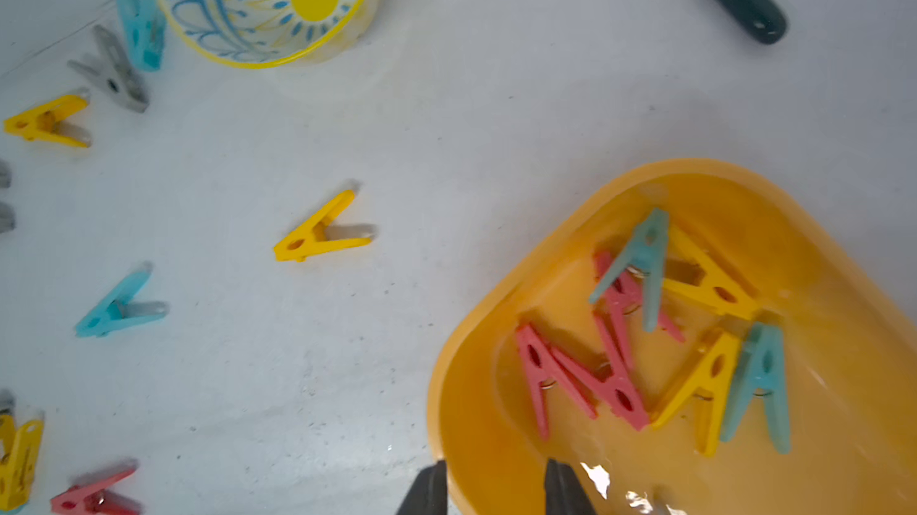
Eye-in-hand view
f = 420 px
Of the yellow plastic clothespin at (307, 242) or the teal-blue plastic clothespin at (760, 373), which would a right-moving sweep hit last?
the teal-blue plastic clothespin
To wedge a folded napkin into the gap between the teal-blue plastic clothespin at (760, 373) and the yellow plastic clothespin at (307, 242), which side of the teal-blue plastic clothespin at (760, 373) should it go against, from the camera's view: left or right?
left
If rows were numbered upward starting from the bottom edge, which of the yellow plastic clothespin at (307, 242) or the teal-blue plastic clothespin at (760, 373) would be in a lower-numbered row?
the teal-blue plastic clothespin
